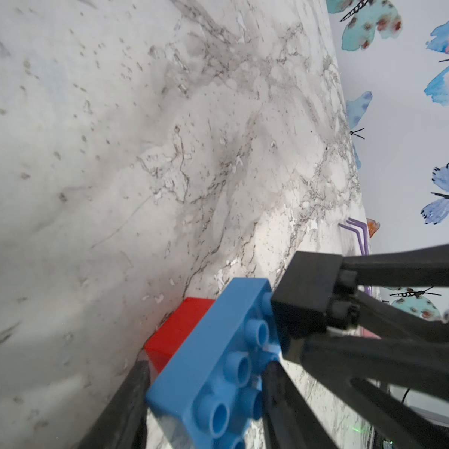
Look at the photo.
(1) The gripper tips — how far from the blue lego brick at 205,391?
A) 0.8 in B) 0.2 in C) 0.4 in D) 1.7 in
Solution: A)
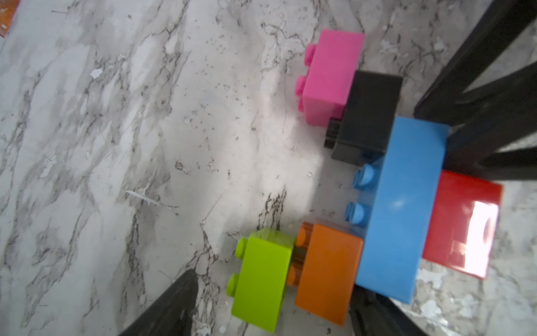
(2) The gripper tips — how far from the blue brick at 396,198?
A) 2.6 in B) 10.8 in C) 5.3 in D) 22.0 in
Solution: A)
